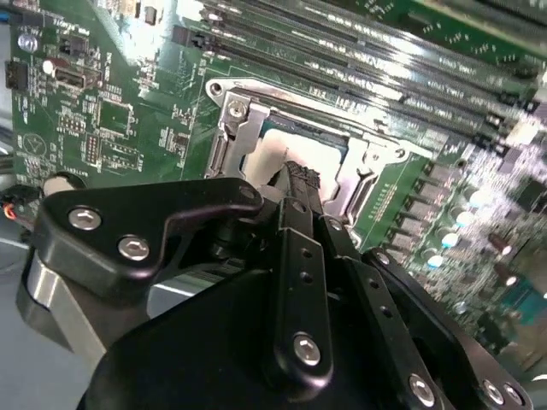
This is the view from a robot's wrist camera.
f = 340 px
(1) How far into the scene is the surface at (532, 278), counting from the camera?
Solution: Approximately 17.5cm.
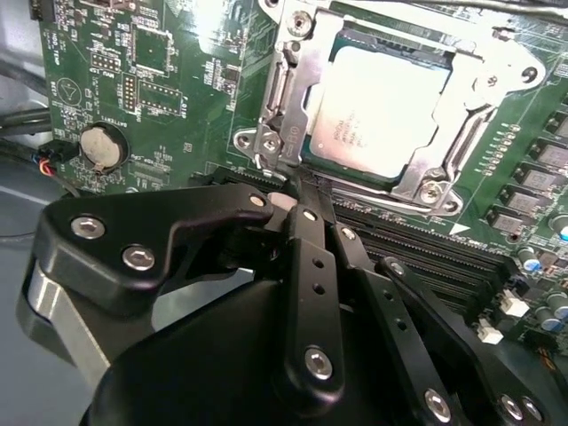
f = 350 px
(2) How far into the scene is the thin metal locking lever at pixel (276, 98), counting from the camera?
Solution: Approximately 13.6cm.
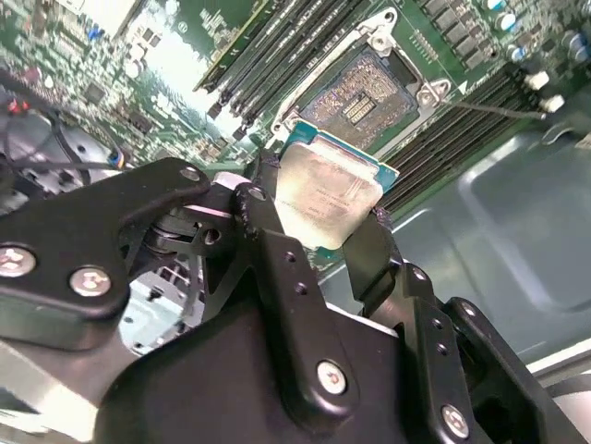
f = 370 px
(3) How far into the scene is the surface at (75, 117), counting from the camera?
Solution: Approximately 24.7cm.
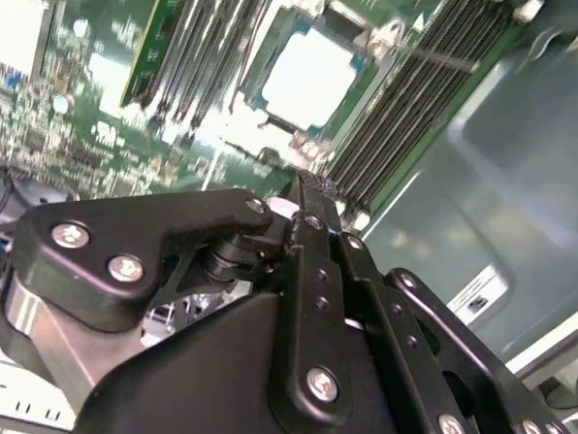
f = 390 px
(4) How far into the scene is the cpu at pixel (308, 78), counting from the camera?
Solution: Approximately 21.6cm.
